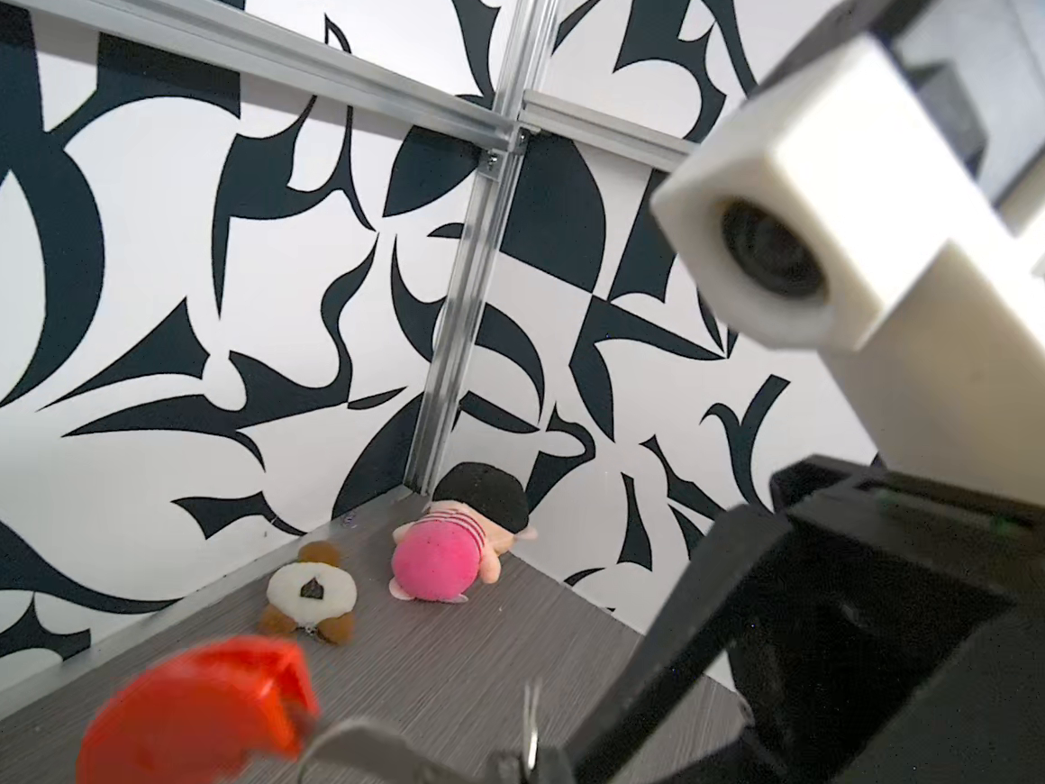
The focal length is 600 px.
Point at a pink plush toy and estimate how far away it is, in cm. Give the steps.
Location: (454, 544)
Opposite edges: (406, 599), (515, 479)
Size in the image = sqrt((515 - 406)^2 + (599 - 479)^2) = 162 px
Actual size: about 17.1 cm
Distance from the camera = focal length * actual size / size in the image = 600 * 17.1 / 162 = 63.3 cm
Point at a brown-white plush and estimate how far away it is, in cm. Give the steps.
Location: (310, 593)
Opposite edges: (268, 584), (356, 597)
Size in the image = sqrt((356 - 268)^2 + (597 - 584)^2) = 89 px
Actual size: about 7.7 cm
Distance from the camera = focal length * actual size / size in the image = 600 * 7.7 / 89 = 51.9 cm
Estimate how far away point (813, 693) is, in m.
0.130
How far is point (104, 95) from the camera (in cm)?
34.3
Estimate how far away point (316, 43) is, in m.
0.413
